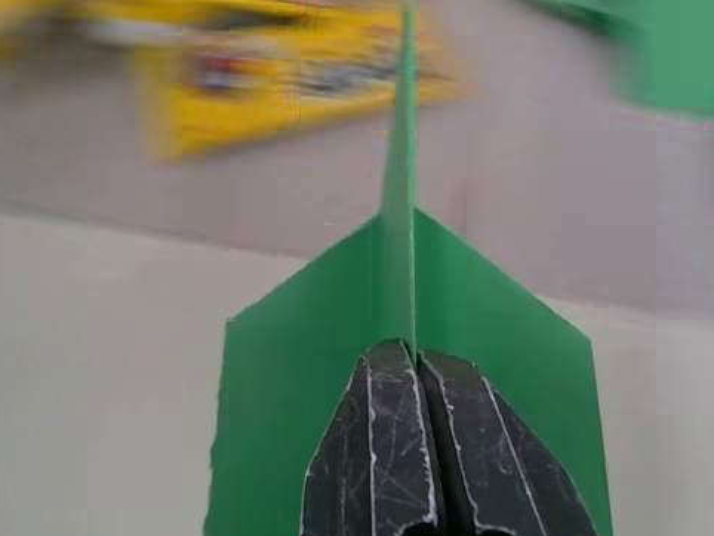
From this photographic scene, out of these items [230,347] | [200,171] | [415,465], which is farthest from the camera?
[200,171]

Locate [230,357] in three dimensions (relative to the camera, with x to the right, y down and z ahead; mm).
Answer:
(-40, 28, 184)

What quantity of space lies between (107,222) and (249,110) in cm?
7.3

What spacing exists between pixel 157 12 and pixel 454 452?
255 millimetres

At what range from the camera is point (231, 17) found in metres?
0.262

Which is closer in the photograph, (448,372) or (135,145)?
(448,372)

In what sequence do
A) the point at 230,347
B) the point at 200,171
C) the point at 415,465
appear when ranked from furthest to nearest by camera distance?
1. the point at 200,171
2. the point at 230,347
3. the point at 415,465

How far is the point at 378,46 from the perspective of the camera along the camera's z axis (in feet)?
0.877

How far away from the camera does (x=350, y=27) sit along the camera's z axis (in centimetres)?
27.1

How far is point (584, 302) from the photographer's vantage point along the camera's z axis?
0.203 m

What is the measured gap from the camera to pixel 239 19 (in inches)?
10.31

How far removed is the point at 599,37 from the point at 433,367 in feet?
0.890

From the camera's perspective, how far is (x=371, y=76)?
0.865ft

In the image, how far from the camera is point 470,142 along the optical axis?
0.250 metres

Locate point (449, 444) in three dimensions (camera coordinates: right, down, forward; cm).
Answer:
(1.1, 2.0, 6.6)

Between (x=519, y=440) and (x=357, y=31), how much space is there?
24.1cm

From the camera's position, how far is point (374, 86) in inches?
10.23

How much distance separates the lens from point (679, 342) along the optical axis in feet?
0.645

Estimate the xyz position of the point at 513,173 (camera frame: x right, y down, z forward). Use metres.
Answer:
(0.065, -0.039, 0.242)

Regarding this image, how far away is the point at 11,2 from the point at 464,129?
203mm

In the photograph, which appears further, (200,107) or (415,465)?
(200,107)

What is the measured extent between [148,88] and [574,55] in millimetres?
198

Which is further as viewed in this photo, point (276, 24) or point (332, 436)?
point (276, 24)
